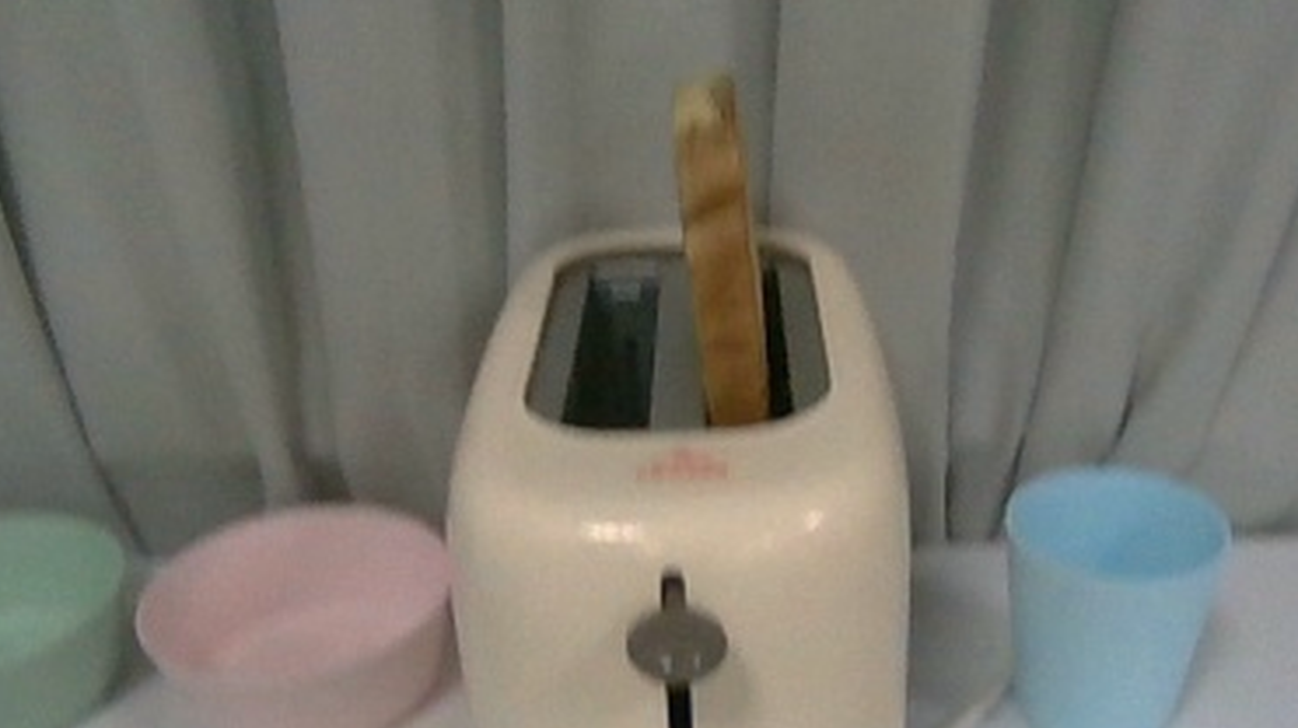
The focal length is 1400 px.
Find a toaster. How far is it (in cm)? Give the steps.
Position in the image: (680, 593)
Edge pixels: (456, 595), (907, 595)
Size in pixels = 907 - 456 = 451 px
Real size: about 12.1 cm
Distance from the camera = focal length * real size / size in pixels = 1400 * 12.1 / 451 = 37.6 cm
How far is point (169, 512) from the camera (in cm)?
59.5
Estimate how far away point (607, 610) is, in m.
0.354
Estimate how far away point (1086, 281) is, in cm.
53.4
